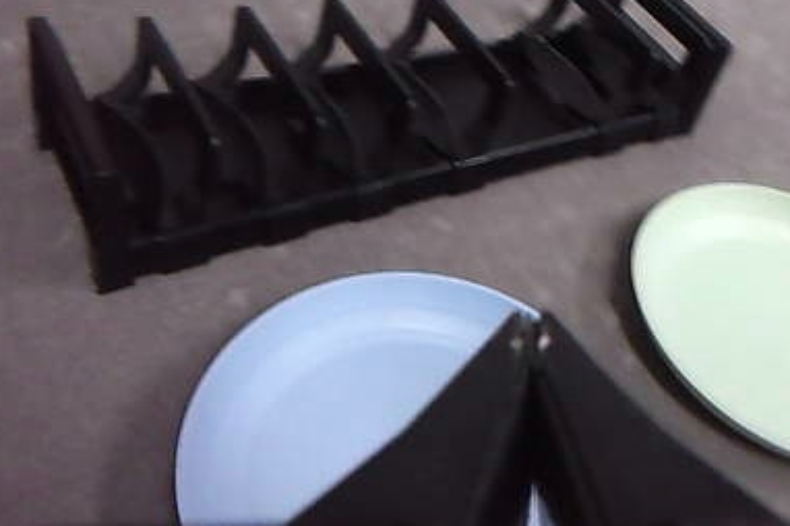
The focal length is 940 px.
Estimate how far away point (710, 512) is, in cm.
7.9
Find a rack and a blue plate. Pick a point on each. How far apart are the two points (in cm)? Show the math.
Rack: pixel (373, 102), depth ≈ 55.1 cm
Blue plate: pixel (338, 392), depth ≈ 43.8 cm
Gap across the image ≈ 14.1 cm
Depth gap = 55.1 - 43.8 = 11.3 cm
Distance = √(gap across the image² + depth gap²) = √(14.1² + 11.3²) = 18.1 cm
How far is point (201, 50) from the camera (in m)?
0.597
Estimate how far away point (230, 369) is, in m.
0.412
